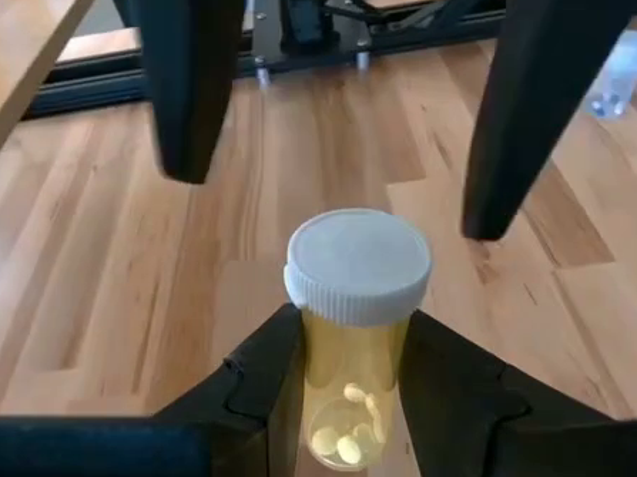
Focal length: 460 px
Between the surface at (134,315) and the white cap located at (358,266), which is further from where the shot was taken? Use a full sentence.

Comparing the surface at (134,315) and the white cap located at (358,266), the more distant object is the surface at (134,315).

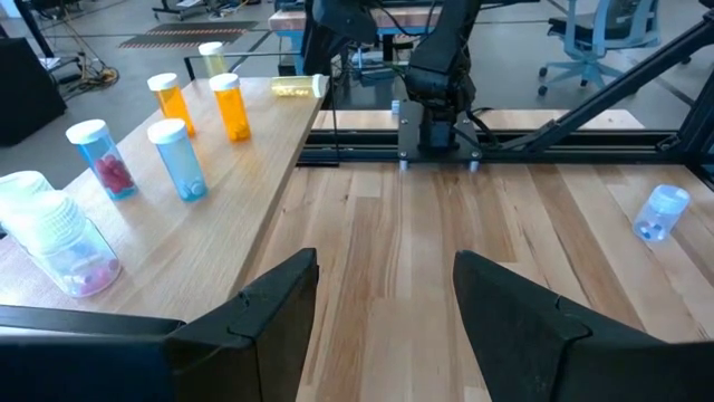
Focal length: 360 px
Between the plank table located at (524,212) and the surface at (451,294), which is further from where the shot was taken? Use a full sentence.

Comparing the plank table located at (524,212) and the surface at (451,294), the more distant object is the plank table located at (524,212).

